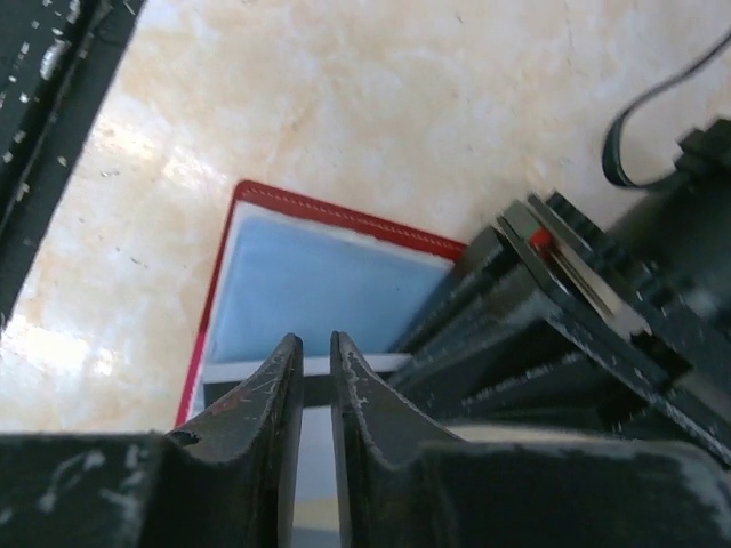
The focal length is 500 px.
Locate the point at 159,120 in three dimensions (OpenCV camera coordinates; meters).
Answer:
(-0.074, -0.055, 0.171)

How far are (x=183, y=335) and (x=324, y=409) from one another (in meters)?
0.060

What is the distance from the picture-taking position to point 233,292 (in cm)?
17.4

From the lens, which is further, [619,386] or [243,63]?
[243,63]

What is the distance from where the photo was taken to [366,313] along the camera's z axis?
0.191 metres

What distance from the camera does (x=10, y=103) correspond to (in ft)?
0.508

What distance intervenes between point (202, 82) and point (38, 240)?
0.081 meters

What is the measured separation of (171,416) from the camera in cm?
17.9

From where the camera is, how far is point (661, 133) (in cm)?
23.9

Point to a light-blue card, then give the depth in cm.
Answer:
(324,280), 18.4 cm

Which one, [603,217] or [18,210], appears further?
[603,217]

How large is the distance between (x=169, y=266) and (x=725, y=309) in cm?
17.5

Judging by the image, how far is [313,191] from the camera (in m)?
0.190

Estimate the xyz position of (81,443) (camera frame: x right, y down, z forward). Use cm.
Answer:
(-2.0, 1.2, 3.2)

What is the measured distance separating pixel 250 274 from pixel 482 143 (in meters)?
0.111

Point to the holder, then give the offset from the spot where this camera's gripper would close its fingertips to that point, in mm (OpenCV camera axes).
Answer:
[324, 208], offset (-1, -47, 40)

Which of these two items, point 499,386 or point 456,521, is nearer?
point 456,521

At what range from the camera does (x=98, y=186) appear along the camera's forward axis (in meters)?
0.166

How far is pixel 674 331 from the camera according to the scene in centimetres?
12.9
